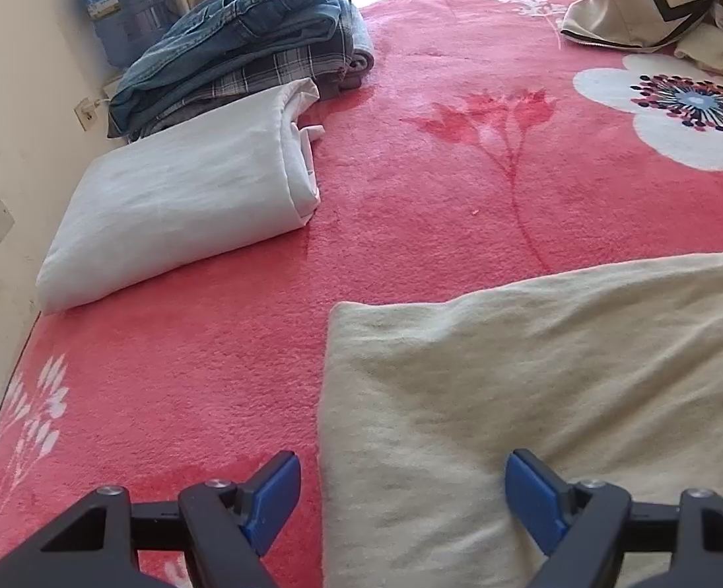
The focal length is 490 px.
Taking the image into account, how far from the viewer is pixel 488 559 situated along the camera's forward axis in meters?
0.12

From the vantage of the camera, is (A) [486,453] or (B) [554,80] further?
(B) [554,80]

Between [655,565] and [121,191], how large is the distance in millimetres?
381

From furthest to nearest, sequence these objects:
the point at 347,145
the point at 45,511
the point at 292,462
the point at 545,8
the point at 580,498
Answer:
1. the point at 545,8
2. the point at 347,145
3. the point at 45,511
4. the point at 292,462
5. the point at 580,498

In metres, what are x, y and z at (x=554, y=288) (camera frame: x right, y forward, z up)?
(0.078, 0.189, 0.003)

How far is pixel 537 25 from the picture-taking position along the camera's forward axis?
1.743 ft

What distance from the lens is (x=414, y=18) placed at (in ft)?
1.96

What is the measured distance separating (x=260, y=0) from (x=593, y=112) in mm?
309

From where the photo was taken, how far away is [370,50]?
449mm

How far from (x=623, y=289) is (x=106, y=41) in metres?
1.71

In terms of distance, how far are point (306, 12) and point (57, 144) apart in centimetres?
115.7

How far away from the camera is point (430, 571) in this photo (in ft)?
0.40

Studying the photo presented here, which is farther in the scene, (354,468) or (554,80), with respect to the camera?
(554,80)

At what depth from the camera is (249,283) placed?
28.5cm

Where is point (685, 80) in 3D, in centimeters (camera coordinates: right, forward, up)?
(32.2, 39.1, 23.1)

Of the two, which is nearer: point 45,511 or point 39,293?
point 45,511

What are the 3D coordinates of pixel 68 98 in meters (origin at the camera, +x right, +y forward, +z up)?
(-0.898, 1.232, 0.616)

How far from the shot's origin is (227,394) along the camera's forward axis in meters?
0.23

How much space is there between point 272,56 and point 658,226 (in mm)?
361

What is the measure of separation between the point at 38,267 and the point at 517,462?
1340 millimetres

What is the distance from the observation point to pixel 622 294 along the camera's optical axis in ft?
0.59

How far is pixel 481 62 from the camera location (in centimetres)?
46.5

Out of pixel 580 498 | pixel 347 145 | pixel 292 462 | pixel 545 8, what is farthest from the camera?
pixel 545 8
